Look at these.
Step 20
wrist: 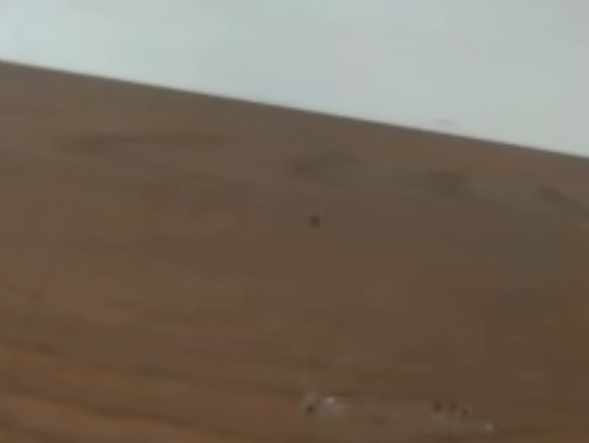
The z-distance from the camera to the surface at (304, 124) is 60 cm.
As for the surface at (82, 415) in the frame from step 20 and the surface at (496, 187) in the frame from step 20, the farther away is the surface at (496, 187) in the frame from step 20.
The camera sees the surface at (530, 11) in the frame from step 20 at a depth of 57 cm.
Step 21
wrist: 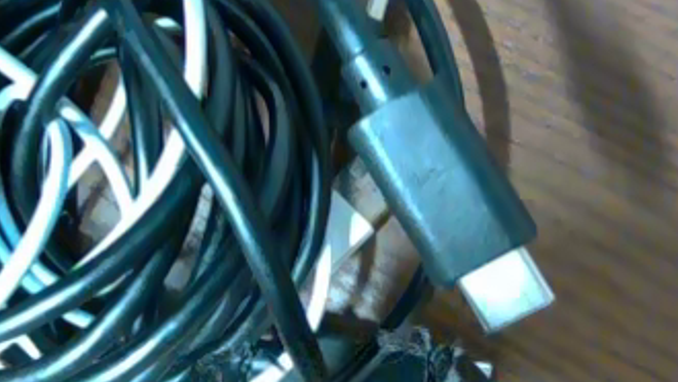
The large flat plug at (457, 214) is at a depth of 11 cm.
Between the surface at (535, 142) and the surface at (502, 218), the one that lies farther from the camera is the surface at (535, 142).
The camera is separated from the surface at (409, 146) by 10 cm.
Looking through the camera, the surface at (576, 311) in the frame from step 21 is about 13 cm away.
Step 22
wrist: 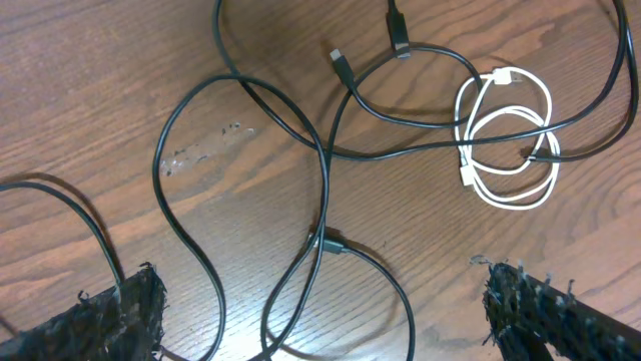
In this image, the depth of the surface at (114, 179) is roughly 26 cm.
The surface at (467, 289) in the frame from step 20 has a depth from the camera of 45 cm.
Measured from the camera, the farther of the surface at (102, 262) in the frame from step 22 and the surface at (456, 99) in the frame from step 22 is the surface at (456, 99) in the frame from step 22.
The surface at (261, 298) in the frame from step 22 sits 27 cm from the camera.
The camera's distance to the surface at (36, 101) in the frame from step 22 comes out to 26 cm.
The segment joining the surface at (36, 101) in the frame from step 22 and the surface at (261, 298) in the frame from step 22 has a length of 24 cm.
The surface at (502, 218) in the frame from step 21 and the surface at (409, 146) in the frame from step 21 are 2 cm apart.
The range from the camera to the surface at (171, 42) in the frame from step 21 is 12 cm.
